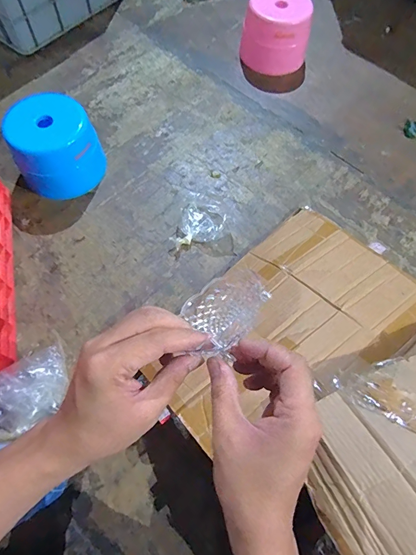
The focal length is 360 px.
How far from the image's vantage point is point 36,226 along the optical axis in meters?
1.042

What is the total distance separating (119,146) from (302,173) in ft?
1.987

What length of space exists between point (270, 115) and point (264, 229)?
0.471 m

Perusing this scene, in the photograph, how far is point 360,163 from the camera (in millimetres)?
1159

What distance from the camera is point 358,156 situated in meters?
1.174

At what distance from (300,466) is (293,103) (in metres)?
1.306

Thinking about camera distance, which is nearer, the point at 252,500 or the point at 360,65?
the point at 252,500

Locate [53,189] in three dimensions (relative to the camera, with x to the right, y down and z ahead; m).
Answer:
(-0.458, -0.259, 1.051)

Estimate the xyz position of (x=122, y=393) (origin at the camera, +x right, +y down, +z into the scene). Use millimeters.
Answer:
(-63, 85, 261)

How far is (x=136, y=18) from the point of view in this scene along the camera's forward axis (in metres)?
1.458

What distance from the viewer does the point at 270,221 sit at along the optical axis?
1.064 metres

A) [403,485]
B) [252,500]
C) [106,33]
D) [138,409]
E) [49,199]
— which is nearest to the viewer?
[252,500]

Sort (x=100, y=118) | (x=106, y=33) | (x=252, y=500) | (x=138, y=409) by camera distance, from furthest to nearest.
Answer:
1. (x=106, y=33)
2. (x=100, y=118)
3. (x=138, y=409)
4. (x=252, y=500)

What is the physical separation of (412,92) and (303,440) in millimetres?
1422

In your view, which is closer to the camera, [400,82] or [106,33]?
[400,82]

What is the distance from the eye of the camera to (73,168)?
99.7 centimetres

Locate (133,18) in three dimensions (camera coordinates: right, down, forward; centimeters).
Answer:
(-30.7, -106.0, 145.3)

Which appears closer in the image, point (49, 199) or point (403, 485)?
point (403, 485)

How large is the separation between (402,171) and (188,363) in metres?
1.145

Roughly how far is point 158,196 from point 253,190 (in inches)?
11.65

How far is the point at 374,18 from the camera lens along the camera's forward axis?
147.6 centimetres

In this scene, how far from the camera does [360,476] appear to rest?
501mm

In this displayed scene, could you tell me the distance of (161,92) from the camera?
4.179 ft
